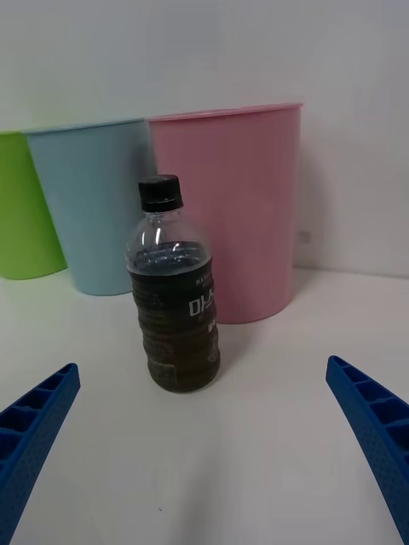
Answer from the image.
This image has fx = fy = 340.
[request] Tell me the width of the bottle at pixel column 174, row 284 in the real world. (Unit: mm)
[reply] about 66 mm
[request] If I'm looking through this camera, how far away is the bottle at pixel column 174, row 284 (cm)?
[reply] about 24.9 cm
